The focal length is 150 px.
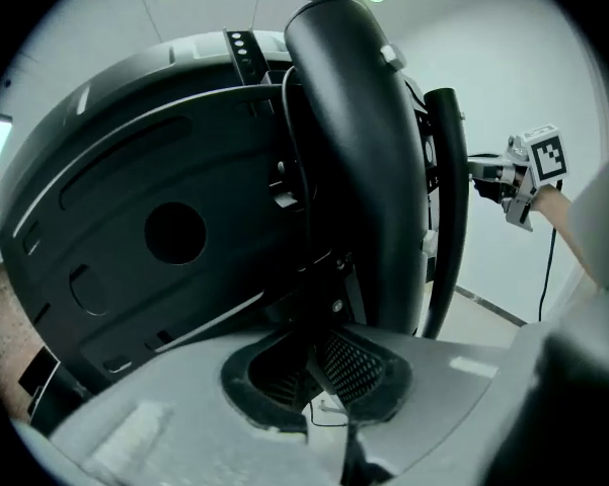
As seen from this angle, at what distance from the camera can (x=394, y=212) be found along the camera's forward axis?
0.07 meters

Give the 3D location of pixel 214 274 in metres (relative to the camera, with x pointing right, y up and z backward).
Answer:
(-0.046, -0.016, -0.071)

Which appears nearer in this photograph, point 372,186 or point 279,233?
point 372,186

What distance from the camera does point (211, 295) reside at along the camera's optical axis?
0.07m

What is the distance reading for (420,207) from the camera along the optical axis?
2.60 inches

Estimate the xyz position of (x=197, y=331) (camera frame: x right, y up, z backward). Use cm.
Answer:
(-7.5, -6.2, -8.5)

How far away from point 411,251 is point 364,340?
0.181 feet

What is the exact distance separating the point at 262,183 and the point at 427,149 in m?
0.24

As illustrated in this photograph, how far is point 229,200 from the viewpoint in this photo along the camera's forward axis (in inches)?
2.71

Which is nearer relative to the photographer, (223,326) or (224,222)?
(224,222)

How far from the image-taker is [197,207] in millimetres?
62

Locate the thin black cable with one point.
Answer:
(287, 116)

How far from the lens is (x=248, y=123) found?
6.4 cm

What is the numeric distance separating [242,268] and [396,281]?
0.328 feet

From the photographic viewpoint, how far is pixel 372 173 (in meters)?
0.06

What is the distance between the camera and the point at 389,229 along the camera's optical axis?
70mm
